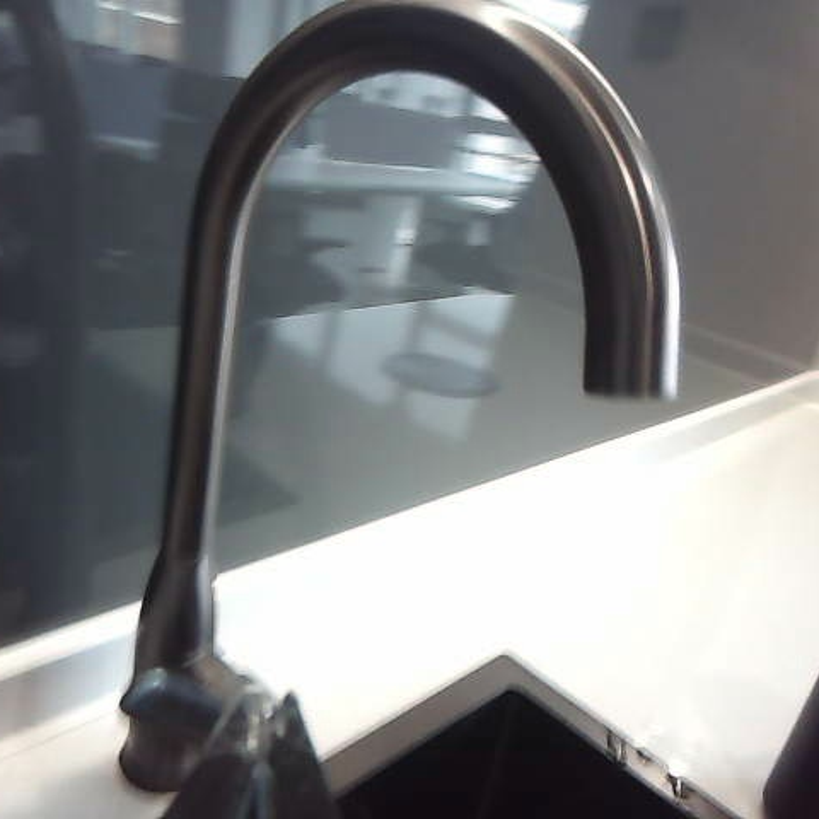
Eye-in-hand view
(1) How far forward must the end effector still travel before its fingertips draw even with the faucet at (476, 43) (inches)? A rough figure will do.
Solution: 7 in
